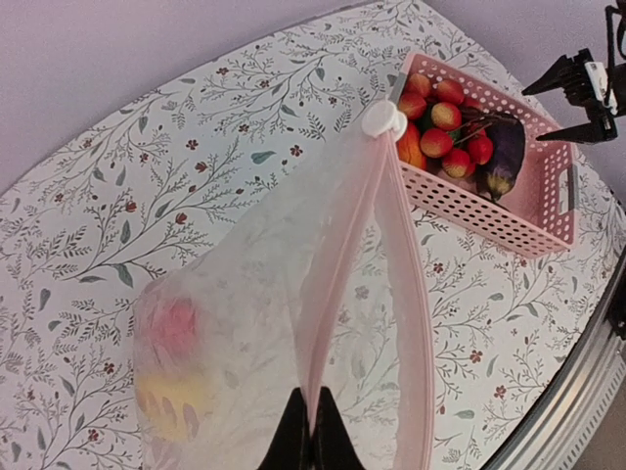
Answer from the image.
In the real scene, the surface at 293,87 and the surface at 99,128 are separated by 0.307 metres, point to point.
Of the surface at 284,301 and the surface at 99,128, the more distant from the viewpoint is the surface at 99,128.
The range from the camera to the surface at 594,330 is 0.379 metres.
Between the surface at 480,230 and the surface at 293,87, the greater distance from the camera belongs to the surface at 293,87.
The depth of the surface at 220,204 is 0.398 metres.
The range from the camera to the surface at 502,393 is 0.342 metres.
